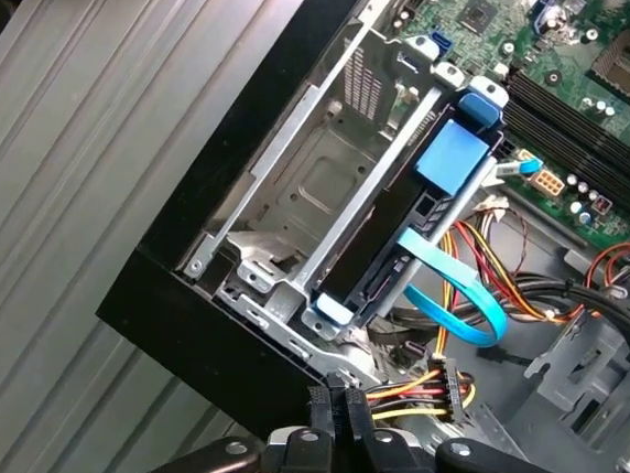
Q: What distance separates the disk at (398, 228) from the camera?
A: approximately 19.1 cm
Q: Depth estimate for the spot at pixel (544, 420), please.
A: approximately 29.3 cm
Q: The spot at pixel (529, 132) — depth?
A: approximately 31.2 cm
Q: depth check: the spot at pixel (208, 457) vs the spot at pixel (182, 443), which is farther
A: the spot at pixel (182, 443)
